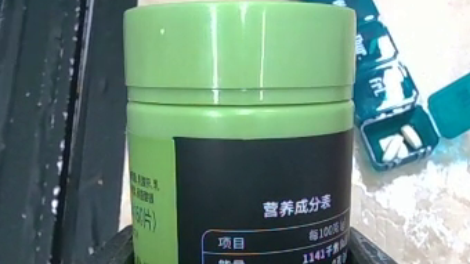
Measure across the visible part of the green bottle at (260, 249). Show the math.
Real size ~ 4.4 cm
Edges: (134, 249), (346, 249)
Apparent size = 346 - 134 = 212 px
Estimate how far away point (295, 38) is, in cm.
9.7
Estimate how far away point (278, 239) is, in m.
0.102
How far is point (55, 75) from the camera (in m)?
0.369
